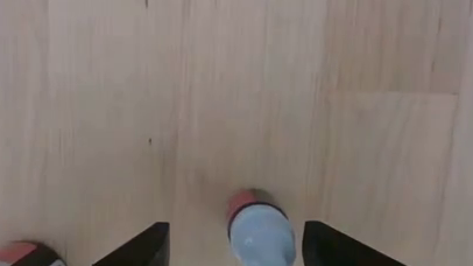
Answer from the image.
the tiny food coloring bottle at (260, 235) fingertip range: 21 mm
